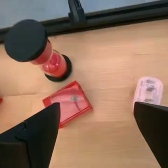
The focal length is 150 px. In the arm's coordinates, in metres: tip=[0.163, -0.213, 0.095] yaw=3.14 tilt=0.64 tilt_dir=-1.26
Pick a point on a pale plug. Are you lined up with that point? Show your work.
Pale plug: at (148, 91)
Where the gripper would land if lowered vertically: (109, 115)
Offset right in the image ≈ 0.048 m
Offset up in the image ≈ 0.024 m
Image right, in the arm's axes = (cos(yaw), sin(yaw)) = (cos(3.14), sin(3.14)) = (-1.000, 0.002)
Image up, in the arm's axes = (-sin(yaw), cos(yaw)) = (-0.002, -1.000)
Move = offset right × image right + offset up × image up = 0.048 × (-1.000, 0.002) + 0.024 × (-0.002, -1.000) = (-0.048, -0.024) m
New position = tip + move = (0.163, -0.213) + (-0.048, -0.024) = (0.115, -0.237) m
Distance to move = √((-0.048)² + (-0.024)²) = 0.054 m
Lined up (within 0.02 m)? 0.054 ≥ 0.02, so no
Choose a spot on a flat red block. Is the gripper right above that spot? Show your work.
Flat red block: at (67, 103)
Where the gripper would land if lowered vertically: (109, 115)
Offset right in the image ≈ -0.053 m
Offset up in the image ≈ 0.014 m
Image right, in the arm's axes = (cos(yaw), sin(yaw)) = (cos(3.14), sin(3.14)) = (-1.000, 0.002)
Image up, in the arm's axes = (-sin(yaw), cos(yaw)) = (-0.002, -1.000)
Move = offset right × image right + offset up × image up = -0.053 × (-1.000, 0.002) + 0.014 × (-0.002, -1.000) = (0.053, -0.014) m
New position = tip + move = (0.163, -0.213) + (0.053, -0.014) = (0.216, -0.227) m
Distance to move = √(0.053² + (-0.014)²) = 0.055 m
Lined up (within 0.02 m)? 0.055 ≥ 0.02, so no
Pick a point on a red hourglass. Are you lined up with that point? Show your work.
Red hourglass: at (37, 51)
Where the gripper would land if lowered vertically: (109, 115)
Offset right in the image ≈ -0.059 m
Offset up in the image ≈ 0.056 m
Image right, in the arm's axes = (cos(yaw), sin(yaw)) = (cos(3.14), sin(3.14)) = (-1.000, 0.002)
Image up, in the arm's axes = (-sin(yaw), cos(yaw)) = (-0.002, -1.000)
Move = offset right × image right + offset up × image up = -0.059 × (-1.000, 0.002) + 0.056 × (-0.002, -1.000) = (0.059, -0.056) m
New position = tip + move = (0.163, -0.213) + (0.059, -0.056) = (0.222, -0.269) m
Distance to move = √(0.059² + (-0.056)²) = 0.081 m
Lined up (within 0.02 m)? 0.081 ≥ 0.02, so no
